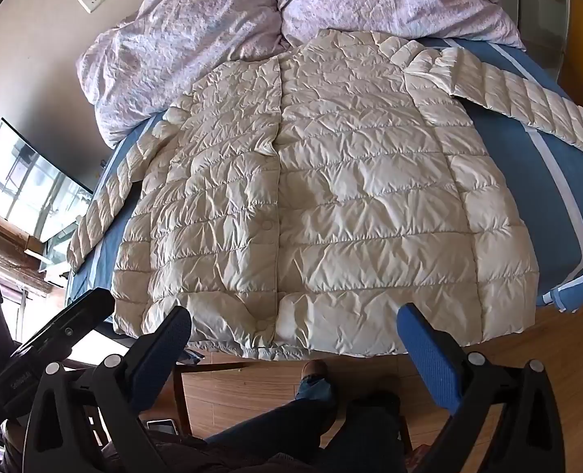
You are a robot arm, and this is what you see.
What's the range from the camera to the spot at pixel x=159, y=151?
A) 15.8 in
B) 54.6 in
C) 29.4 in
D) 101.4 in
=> A)
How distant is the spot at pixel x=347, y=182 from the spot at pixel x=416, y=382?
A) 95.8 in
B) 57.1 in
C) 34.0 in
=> C)
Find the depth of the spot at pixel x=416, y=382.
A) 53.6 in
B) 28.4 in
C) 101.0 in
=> B)
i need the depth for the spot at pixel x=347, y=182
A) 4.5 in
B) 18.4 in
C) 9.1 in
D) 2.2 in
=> C)
